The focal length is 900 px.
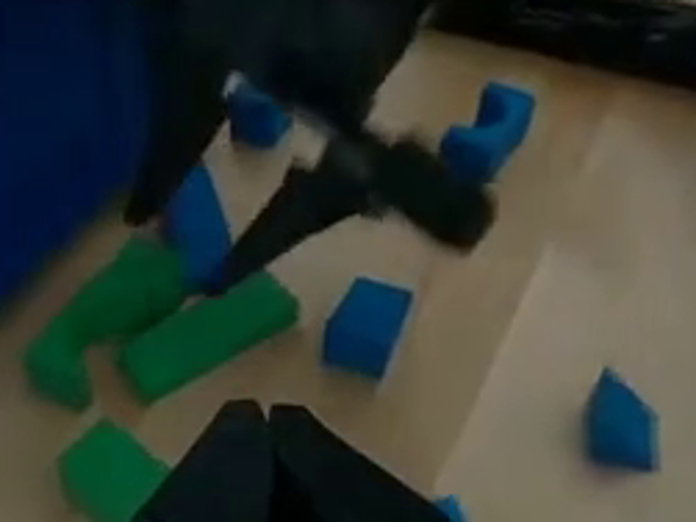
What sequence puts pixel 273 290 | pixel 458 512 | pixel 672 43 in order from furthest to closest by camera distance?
pixel 672 43 → pixel 273 290 → pixel 458 512

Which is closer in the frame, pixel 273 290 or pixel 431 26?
pixel 273 290

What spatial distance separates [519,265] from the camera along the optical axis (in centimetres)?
49.4

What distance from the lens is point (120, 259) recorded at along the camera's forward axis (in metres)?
0.436

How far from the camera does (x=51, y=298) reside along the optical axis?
1.480ft

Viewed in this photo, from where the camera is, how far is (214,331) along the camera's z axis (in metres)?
0.429

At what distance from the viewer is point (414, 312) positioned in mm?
465

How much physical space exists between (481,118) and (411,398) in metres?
0.199

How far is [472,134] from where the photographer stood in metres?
0.517

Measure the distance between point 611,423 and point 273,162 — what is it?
244 millimetres

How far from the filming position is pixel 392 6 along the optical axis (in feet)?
1.066

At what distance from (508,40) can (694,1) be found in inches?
5.44

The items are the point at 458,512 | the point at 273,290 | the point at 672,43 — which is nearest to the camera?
the point at 458,512

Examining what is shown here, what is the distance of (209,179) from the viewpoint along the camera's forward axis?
0.479 metres

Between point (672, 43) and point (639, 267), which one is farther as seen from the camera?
point (672, 43)

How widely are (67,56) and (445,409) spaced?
0.771 feet

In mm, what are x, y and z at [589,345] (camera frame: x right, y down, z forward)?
(113, 41, 458)

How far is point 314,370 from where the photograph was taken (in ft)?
1.424

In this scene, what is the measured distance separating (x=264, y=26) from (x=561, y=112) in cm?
32.7

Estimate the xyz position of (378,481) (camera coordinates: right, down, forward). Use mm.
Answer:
(2, 21, 85)

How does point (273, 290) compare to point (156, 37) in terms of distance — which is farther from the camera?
point (273, 290)

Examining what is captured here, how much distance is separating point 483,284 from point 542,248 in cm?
4.3

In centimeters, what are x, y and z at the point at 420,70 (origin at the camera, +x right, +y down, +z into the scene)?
(4.4, -12.5, 61.5)
